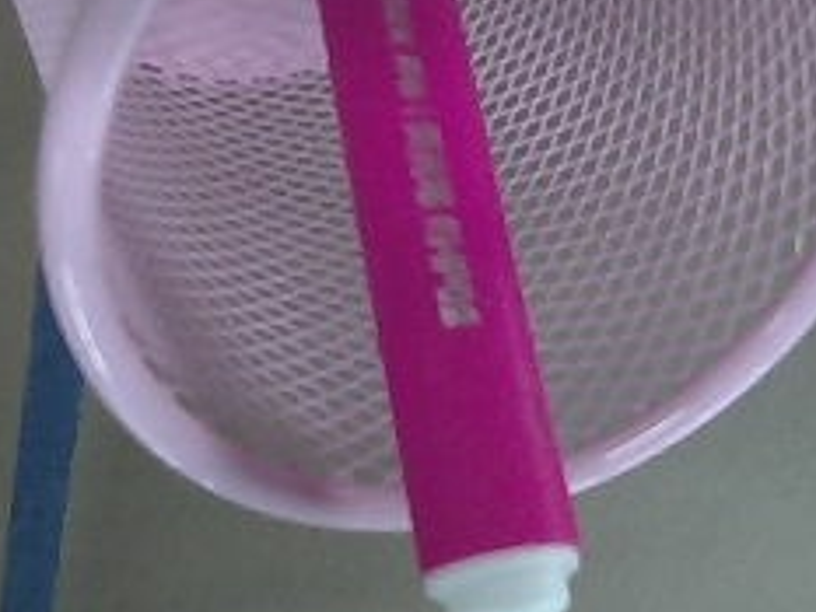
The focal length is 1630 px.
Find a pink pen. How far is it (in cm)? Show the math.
Location: (481, 459)
Endpoints: (361, 237), (501, 206)
Size in pixels = √((501 − 361)² + (237 − 206)²) = 143 px
Physical size ≈ 1.4 cm
Distance from the camera = focal length × physical size / size in pixels = 1630 × 1.4 / 143 = 16.0 cm
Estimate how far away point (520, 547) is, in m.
0.147
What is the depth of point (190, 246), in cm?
19.9
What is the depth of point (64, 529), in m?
0.296
